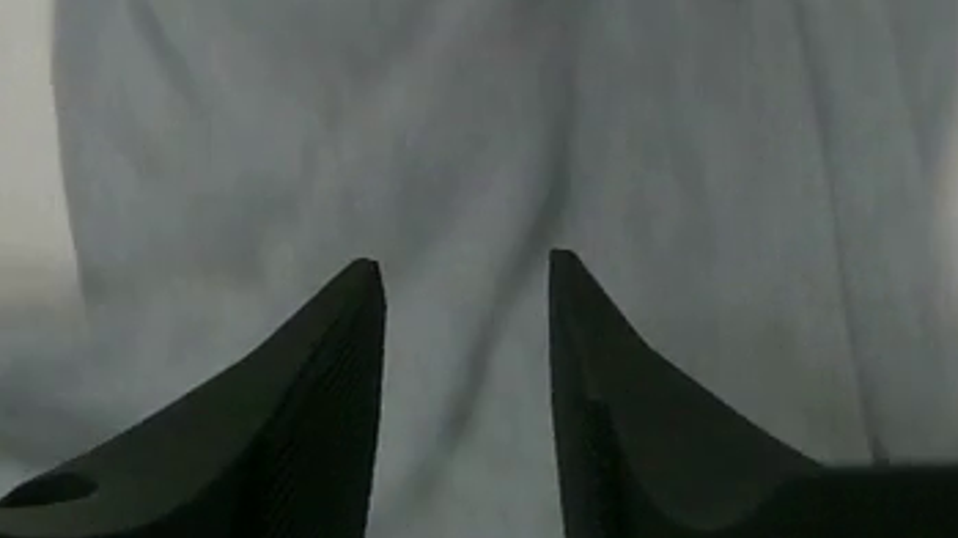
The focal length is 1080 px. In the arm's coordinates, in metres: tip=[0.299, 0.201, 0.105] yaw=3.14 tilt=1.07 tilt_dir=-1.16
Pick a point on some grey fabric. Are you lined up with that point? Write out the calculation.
Grey fabric: pixel (435, 4)
Spot straight below the gripper: (738, 251)
Offset right in the image ≈ -0.076 m
Offset up in the image ≈ 0.061 m
Image right, in the arm's axes = (cos(yaw), sin(yaw)) = (cos(3.14), sin(3.14)) = (-1.000, 0.002)
Image up, in the arm's axes = (-sin(yaw), cos(yaw)) = (-0.002, -1.000)
Move = offset right × image right + offset up × image up = -0.076 × (-1.000, 0.002) + 0.061 × (-0.002, -1.000) = (0.076, -0.061) m
New position = tip + move = (0.299, 0.201) + (0.076, -0.061) = (0.375, 0.140) m
Distance to move = √(0.076² + (-0.061)²) = 0.097 m
Lined up (within 0.02 m)? 0.097 ≥ 0.02, so no
